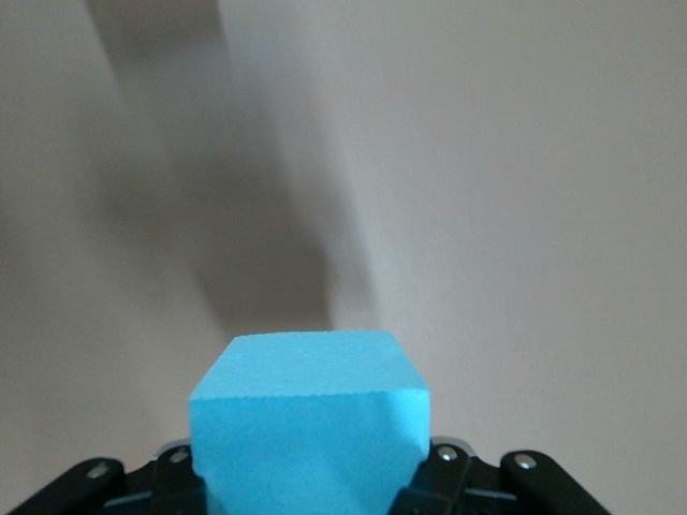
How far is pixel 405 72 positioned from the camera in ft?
0.776

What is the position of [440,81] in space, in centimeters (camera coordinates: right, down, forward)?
(5.5, -10.3, 23.9)

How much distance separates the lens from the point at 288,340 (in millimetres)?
153

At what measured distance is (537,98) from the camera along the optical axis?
24.7 cm

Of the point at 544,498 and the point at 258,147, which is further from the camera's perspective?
the point at 258,147

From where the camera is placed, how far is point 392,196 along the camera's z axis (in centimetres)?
24.4

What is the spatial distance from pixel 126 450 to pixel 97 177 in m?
0.159

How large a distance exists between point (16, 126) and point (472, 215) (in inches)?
10.08

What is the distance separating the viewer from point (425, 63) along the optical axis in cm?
23.7

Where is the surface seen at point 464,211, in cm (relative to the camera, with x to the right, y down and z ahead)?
(7.1, -2.9, 25.0)

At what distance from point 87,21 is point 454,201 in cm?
22.1

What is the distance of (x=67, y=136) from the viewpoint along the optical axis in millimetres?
220

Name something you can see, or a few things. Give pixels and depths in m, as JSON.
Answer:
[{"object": "cyan block", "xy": [312, 430], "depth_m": 0.098}]

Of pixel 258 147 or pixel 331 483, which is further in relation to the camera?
pixel 258 147

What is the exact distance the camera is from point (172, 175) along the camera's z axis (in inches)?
8.99

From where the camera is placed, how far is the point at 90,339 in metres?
0.233

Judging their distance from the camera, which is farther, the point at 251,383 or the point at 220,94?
the point at 220,94

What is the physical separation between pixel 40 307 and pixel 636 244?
1.185 ft
